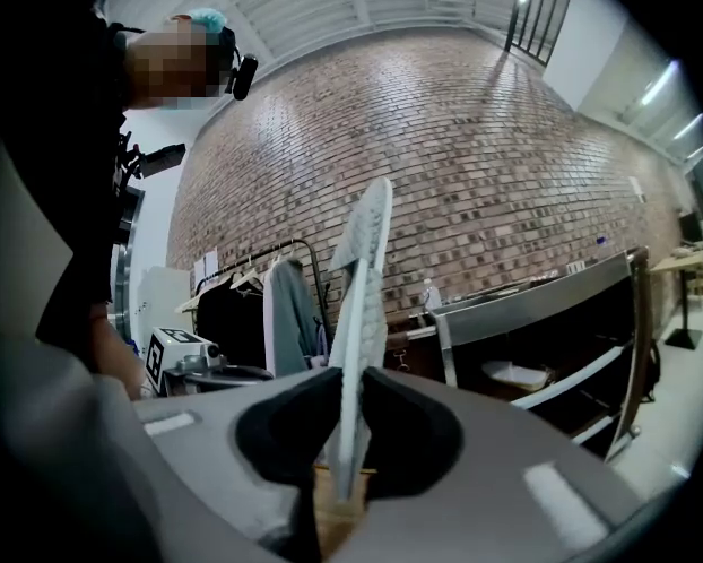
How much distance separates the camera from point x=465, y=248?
78.0 cm
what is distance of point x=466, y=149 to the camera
80.5 cm
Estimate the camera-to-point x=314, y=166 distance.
108.6 cm
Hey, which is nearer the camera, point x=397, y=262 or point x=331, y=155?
point x=397, y=262
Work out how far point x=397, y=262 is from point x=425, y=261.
14.6 cm
